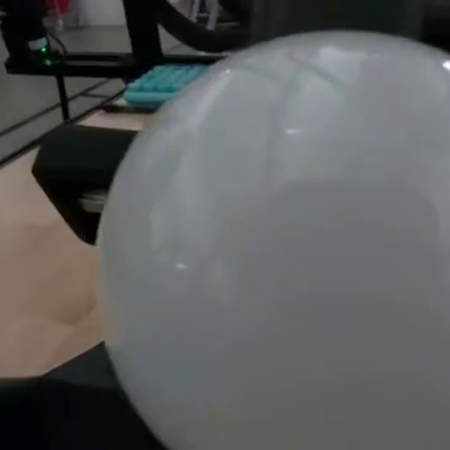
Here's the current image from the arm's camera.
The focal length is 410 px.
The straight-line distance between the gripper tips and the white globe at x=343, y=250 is 59 mm.
